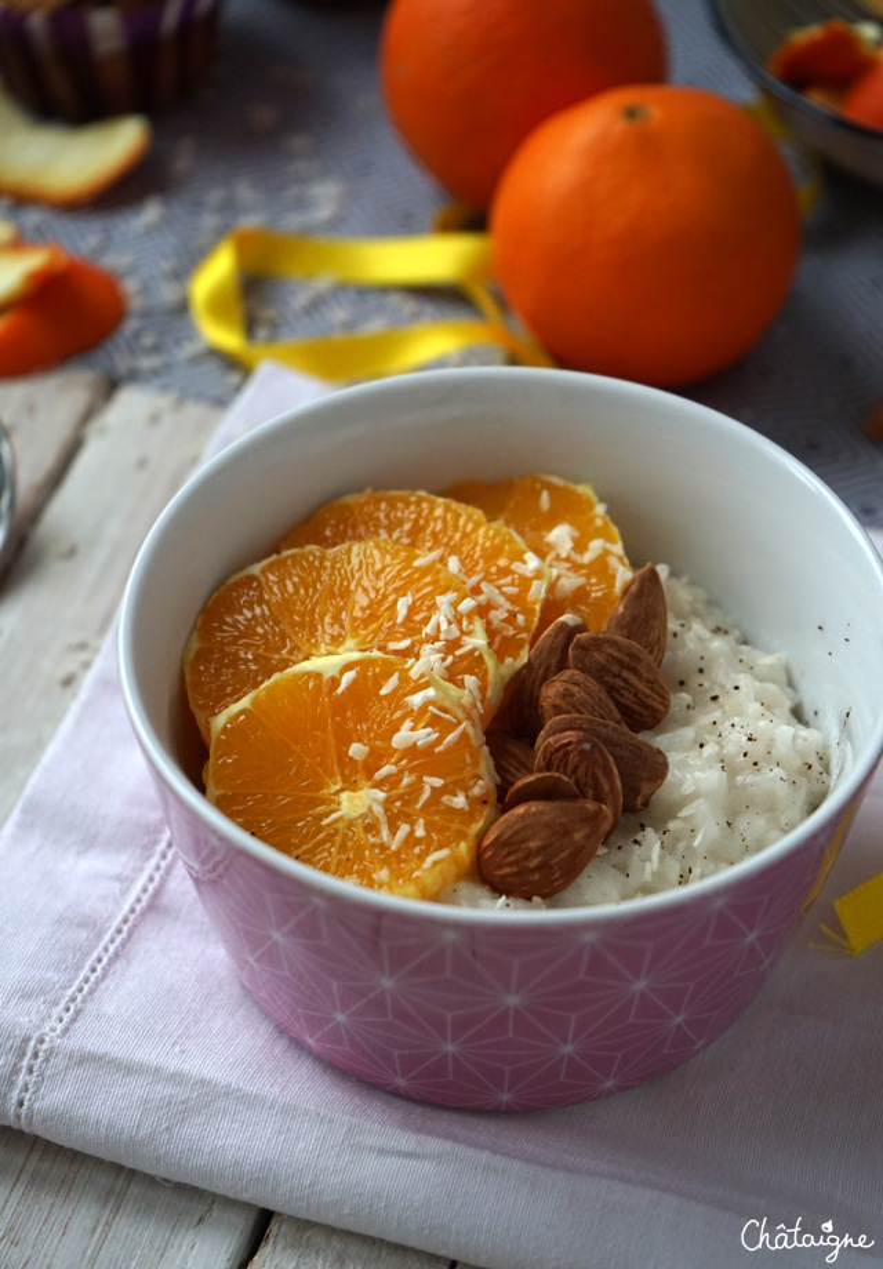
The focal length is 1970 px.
What distance is the yellow ribbon at pixel (353, 271) from the camera at?
[1] 0.175 metres
[2] 0.300 metres
[3] 0.516 metres
Answer:
[3] 0.516 metres
Say whether the second whole orange at pixel (647, 233) is located less than 0.3 metres from the camera that shot this.
[1] Yes
[2] No
Answer:
[2] No
Looking at this photo, what's the depth of the orange slice at pixel (335, 622)?
[1] 0.733 metres
[2] 0.348 metres
Answer:
[2] 0.348 metres
How far into the scene is the whole almond at pixel (541, 847), counting from the camera?
[1] 0.159 metres
[2] 0.041 metres
[3] 0.314 metres
[4] 0.080 metres
Answer:
[3] 0.314 metres
